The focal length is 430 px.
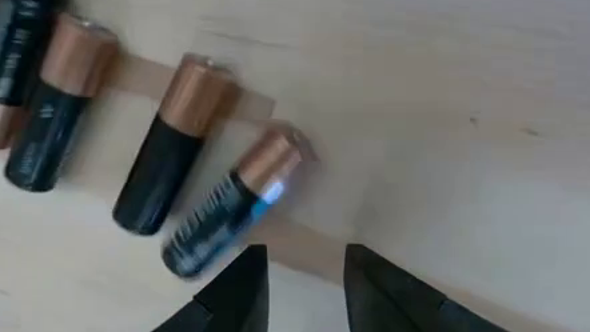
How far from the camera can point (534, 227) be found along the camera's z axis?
0.108m

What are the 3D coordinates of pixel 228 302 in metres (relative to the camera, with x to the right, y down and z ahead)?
(-0.011, 0.023, 0.073)

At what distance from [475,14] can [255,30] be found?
49 mm

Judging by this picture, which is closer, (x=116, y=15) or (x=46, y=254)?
(x=116, y=15)

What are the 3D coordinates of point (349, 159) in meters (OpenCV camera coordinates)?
(0.013, -0.002, 0.111)

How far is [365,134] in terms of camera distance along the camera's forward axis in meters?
0.109

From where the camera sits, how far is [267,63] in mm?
108

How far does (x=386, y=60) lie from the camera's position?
10.4 cm

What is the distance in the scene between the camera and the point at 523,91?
101 millimetres

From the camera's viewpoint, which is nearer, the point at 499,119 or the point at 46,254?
the point at 499,119

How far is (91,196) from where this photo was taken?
0.125 metres

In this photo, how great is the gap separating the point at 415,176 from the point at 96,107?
0.086 meters

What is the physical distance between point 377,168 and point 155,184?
5.5 cm

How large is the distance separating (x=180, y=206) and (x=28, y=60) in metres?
0.054

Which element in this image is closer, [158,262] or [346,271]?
[346,271]

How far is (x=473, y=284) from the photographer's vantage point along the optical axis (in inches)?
4.50

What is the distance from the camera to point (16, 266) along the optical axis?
5.34 inches

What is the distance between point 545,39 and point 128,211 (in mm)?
104

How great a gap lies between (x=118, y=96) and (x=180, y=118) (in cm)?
2.5

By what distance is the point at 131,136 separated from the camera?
0.386 feet

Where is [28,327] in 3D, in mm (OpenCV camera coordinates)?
(-93, 56, 142)
